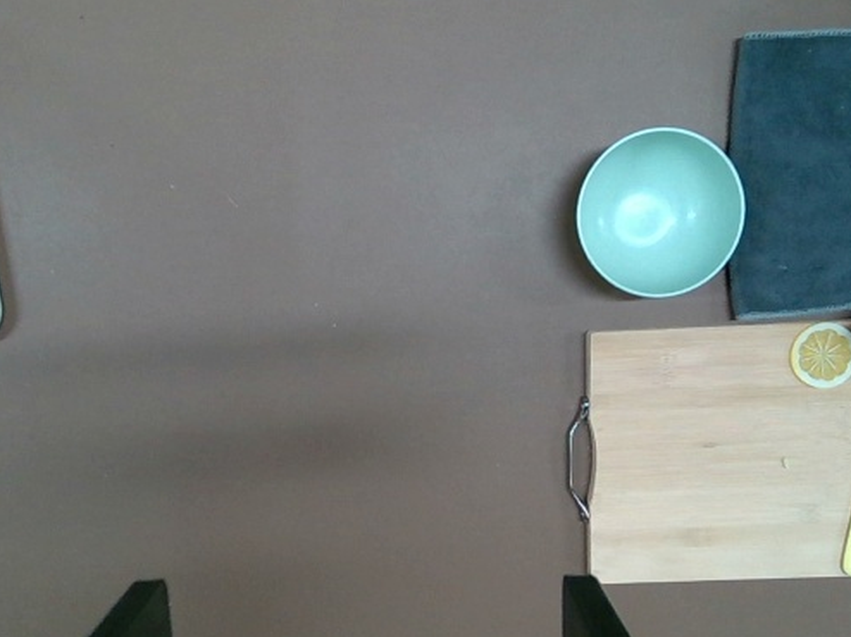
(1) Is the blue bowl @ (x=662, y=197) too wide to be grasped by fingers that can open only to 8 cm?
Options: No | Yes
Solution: Yes
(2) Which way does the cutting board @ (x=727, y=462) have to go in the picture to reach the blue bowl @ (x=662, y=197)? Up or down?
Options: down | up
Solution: up
